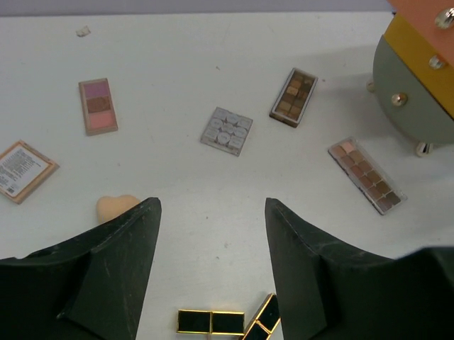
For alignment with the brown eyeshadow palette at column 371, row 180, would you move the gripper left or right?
The brown eyeshadow palette at column 371, row 180? right.
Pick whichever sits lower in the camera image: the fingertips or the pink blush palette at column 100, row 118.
In the camera image, the fingertips appear lower than the pink blush palette at column 100, row 118.
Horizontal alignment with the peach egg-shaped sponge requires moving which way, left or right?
Looks like left.
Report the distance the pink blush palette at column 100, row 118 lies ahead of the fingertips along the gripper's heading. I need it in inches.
It's 10 inches.
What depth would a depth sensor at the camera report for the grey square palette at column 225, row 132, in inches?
17 inches from the camera.
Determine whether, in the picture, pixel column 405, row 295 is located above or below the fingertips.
Pixel column 405, row 295 appears below the fingertips in the picture.
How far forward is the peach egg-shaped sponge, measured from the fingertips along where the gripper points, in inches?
The peach egg-shaped sponge is 4 inches ahead.
